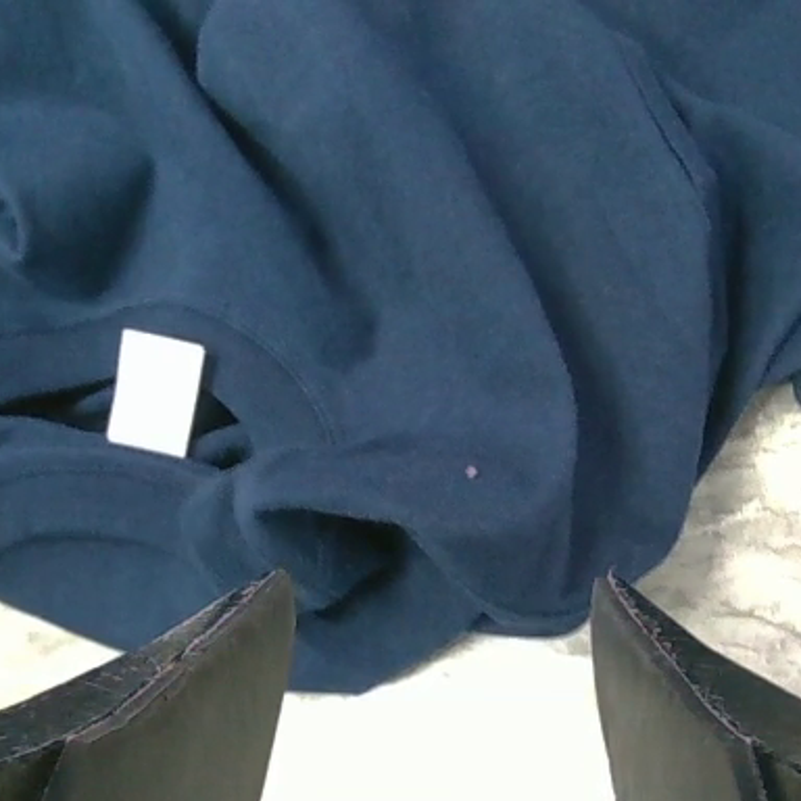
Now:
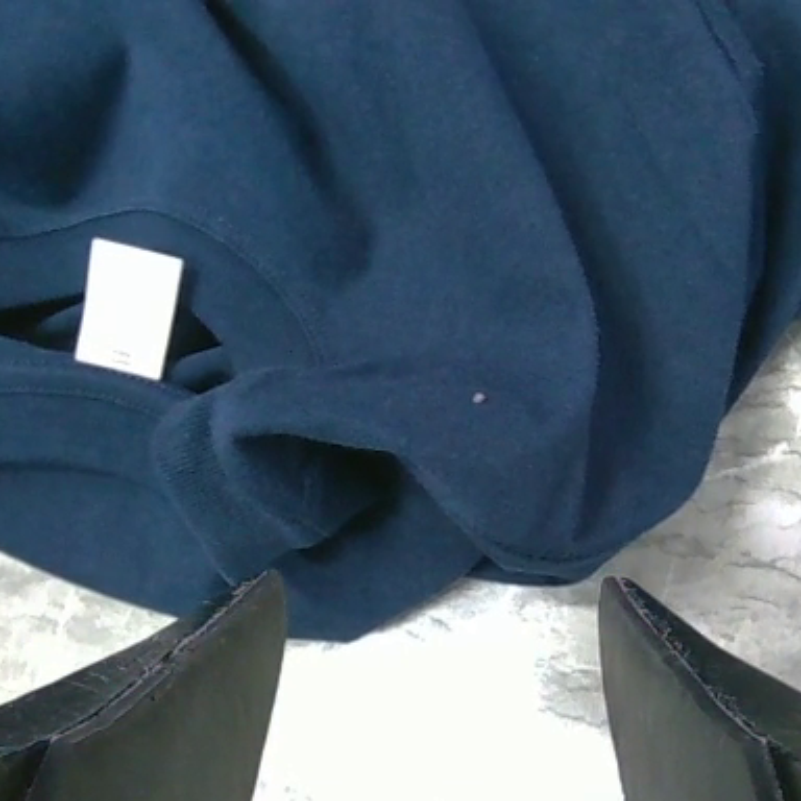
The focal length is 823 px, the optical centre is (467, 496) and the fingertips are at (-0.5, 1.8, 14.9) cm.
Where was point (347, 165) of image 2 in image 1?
[352, 263]
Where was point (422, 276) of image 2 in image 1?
[420, 360]
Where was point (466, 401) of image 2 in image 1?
[460, 474]
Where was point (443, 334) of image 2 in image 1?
[439, 413]
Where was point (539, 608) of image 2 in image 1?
[535, 658]
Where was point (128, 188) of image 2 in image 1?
[154, 284]
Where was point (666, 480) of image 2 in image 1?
[645, 539]
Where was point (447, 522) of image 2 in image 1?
[448, 583]
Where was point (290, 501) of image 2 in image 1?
[306, 567]
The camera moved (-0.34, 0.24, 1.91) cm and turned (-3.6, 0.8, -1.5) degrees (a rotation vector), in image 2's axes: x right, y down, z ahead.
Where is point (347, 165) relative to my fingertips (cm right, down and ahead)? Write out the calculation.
In image 1: (352, 263)
Lens distortion: small
With the camera's turn undone = (352, 263) rotated by (3.6, -0.8, 1.5) degrees = (345, 202)
Shift in y = 202 − 165 = 37 px
Pixels from centre = 202 − 496 = -294 px
Depth = (focal length × move down − pixels from centre × move ahead) ÷ shift = (823 × 0.24 − (-294) × 1.91) ÷ 37 = (197.52 − (-561.54)) ÷ 37 = 759.06 ÷ 37 = 20.5 cm
Right of the camera = (x − centre x) × depth ÷ focal length = (347 − 467) × 20.5 ÷ 823 = -3.0 cm
Down from the camera = (y − centre y) × depth ÷ focal length = (165 − 496) × 20.5 ÷ 823 = -8.2 cm
From the fingertips = (right, down, depth) − fingertips = (-3.0, -8.2, 20.5) − (-0.5, 1.8, 14.9) = (-2.5, -10.0, 5.6) cm
Would closing now pinch that exact spot? no
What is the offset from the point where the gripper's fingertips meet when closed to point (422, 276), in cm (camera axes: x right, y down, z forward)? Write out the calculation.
In image 1: (420, 360)
Lens distortion: small
With the camera's turn undone = (420, 360) rotated by (3.6, -0.8, 1.5) degrees = (412, 305)
Shift in y = 305 − 276 = 29 px
Pixels from centre = 305 − 496 = -191 px
Depth = (focal length × move down − pixels from centre × move ahead) ÷ shift = (823 × 0.24 − (-191) × 1.91) ÷ 29 = (197.52 − (-364.81)) ÷ 29 = 562.33 ÷ 29 = 19.4 cm
Right of the camera = (x − centre x) × depth ÷ focal length = (422 − 467) × 19.4 ÷ 823 = -1.1 cm
Down from the camera = (y − centre y) × depth ÷ focal length = (276 − 496) × 19.4 ÷ 823 = -5.2 cm
From the fingertips = (right, down, depth) − fingertips = (-1.1, -5.2, 19.4) − (-0.5, 1.8, 14.9) = (-0.6, -7.0, 4.5) cm
Would closing now pinch that exact spot? no
